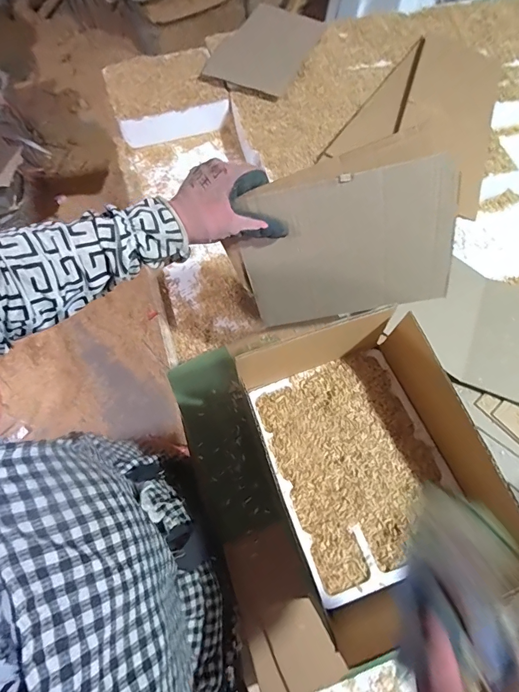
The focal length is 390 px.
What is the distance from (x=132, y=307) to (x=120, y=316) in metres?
0.07

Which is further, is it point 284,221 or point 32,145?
point 32,145

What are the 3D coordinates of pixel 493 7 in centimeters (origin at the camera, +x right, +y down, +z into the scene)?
(60.7, -87.9, 102.5)

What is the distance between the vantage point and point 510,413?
65.4 cm

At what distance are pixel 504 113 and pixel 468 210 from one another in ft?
1.44

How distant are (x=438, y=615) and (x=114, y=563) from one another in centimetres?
19.0

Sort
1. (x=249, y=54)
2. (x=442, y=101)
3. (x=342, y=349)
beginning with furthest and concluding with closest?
(x=249, y=54)
(x=442, y=101)
(x=342, y=349)

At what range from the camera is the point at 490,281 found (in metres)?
0.78

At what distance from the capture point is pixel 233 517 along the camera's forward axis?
521 millimetres

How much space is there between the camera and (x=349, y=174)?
1.306ft

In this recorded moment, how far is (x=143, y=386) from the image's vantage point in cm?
150.6

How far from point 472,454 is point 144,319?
141.1 cm

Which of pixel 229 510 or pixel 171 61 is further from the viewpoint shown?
pixel 171 61

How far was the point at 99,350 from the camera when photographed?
1.57m

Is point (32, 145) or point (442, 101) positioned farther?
point (32, 145)

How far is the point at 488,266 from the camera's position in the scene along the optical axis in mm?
795

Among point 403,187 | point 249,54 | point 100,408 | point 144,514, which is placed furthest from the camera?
point 100,408

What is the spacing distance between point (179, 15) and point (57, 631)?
2.47 m

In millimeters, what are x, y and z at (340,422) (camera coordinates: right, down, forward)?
(94, 89, 458)

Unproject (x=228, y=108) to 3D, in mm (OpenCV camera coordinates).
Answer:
(-68, -520, 864)

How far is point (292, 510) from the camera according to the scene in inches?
16.82

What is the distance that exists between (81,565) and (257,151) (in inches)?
30.36

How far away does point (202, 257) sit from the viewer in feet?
2.56
